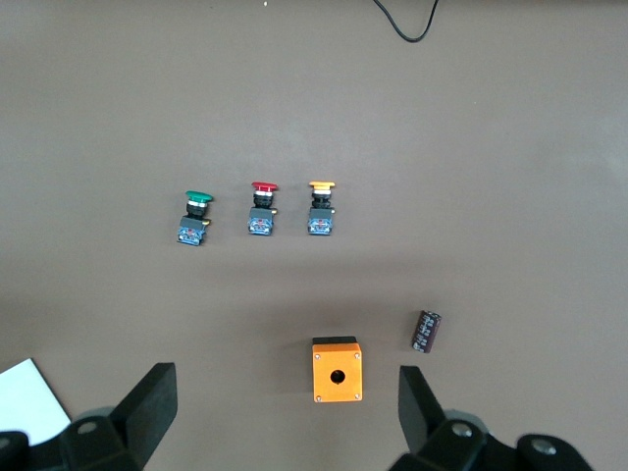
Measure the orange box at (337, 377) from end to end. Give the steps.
Physical size ≈ 9.3 cm
Opposite edges: (337, 338), (337, 401)
Size in pixels = 401 - 338 = 63 px
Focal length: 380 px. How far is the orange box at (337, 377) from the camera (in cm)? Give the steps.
Distance from the camera = focal length × physical size / size in pixels = 380 × 9.3 / 63 = 56.1 cm
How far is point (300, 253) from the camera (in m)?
0.604
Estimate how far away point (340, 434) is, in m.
0.639
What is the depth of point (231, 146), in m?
0.583
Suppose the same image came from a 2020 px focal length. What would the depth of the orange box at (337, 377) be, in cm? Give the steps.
Distance from the camera = focal length × physical size / size in pixels = 2020 × 9.3 / 63 = 298.2 cm
